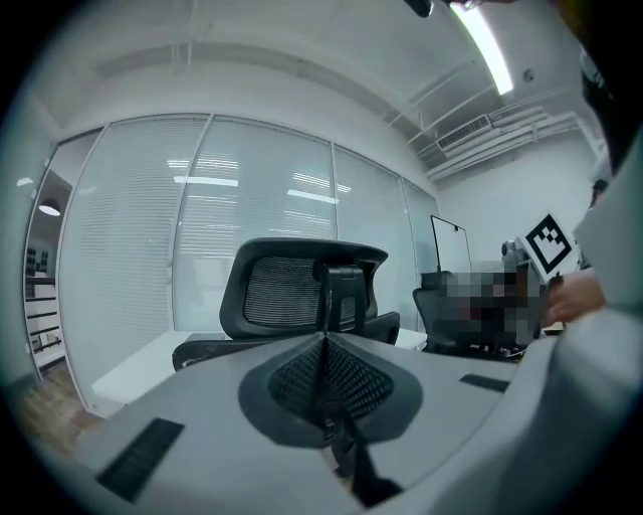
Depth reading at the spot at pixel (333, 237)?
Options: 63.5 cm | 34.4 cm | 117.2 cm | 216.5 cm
117.2 cm
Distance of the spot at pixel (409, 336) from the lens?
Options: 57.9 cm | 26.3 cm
57.9 cm
